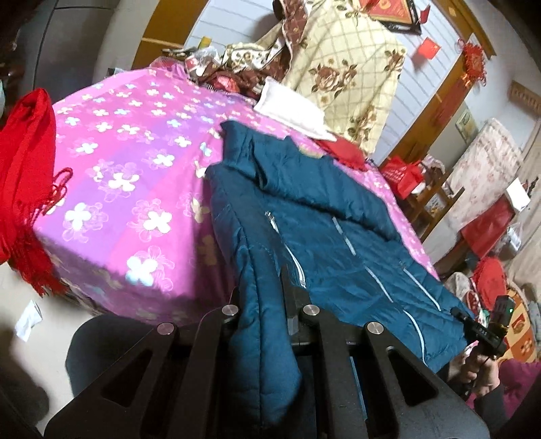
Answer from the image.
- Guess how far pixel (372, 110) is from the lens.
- 43 inches from the camera.
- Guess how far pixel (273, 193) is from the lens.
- 13 inches from the camera.
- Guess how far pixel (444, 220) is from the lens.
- 56 inches from the camera.
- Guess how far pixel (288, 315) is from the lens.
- 3 inches from the camera.
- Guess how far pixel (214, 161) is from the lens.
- 16 inches from the camera.
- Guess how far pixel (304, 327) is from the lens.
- 3 inches from the camera.
